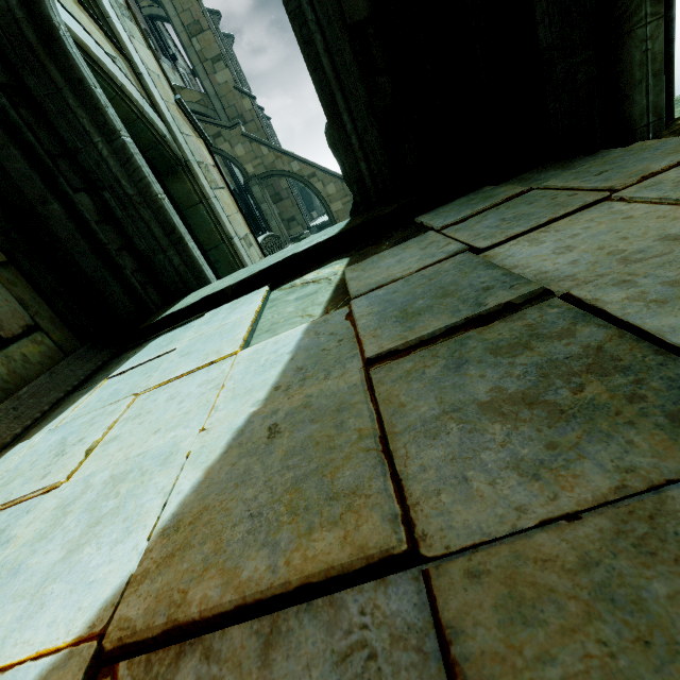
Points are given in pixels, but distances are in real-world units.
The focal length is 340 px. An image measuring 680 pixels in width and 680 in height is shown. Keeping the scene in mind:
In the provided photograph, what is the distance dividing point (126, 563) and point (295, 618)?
2.06 ft

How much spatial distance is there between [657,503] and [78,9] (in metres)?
8.92

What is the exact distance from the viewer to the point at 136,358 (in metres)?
3.38

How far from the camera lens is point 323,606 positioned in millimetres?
726

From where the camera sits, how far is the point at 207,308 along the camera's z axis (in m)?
3.90

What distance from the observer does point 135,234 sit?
14.3 feet

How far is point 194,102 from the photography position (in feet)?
75.4

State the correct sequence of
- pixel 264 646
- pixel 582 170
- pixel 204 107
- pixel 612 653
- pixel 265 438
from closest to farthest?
pixel 612 653 → pixel 264 646 → pixel 265 438 → pixel 582 170 → pixel 204 107

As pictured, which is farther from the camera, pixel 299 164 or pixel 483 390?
pixel 299 164

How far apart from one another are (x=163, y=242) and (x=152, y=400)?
3.03 metres

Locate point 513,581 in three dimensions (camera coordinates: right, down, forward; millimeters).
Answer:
(298, 415, 583)

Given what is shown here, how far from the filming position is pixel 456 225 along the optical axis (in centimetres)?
269

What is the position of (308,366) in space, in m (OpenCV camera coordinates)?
(-0.15, 0.13, 1.65)

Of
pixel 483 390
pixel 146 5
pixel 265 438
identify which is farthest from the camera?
pixel 146 5

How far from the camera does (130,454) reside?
167cm

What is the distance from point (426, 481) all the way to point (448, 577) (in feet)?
0.81

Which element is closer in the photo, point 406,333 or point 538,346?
point 538,346

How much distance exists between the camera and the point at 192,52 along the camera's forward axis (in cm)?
2181

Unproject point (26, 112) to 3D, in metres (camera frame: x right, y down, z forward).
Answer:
(-3.30, -2.39, 3.57)

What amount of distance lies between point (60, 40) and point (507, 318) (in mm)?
5457

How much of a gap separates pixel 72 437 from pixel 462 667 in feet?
8.15

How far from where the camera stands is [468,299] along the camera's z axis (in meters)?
1.51

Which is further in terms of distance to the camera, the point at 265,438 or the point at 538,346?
the point at 265,438
